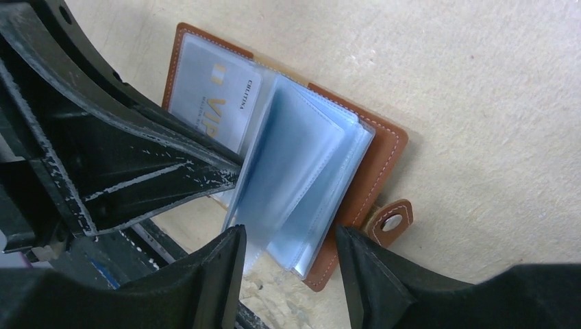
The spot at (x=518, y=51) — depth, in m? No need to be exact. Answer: about 0.12 metres
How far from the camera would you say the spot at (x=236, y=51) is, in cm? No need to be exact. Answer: about 18 centimetres
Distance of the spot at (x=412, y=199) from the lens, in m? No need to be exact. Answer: about 0.15 metres
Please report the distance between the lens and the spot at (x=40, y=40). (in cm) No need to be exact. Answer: about 10 centimetres
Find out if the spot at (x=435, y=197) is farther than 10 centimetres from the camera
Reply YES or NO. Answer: YES
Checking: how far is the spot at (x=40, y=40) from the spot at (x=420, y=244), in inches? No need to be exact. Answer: about 7 inches
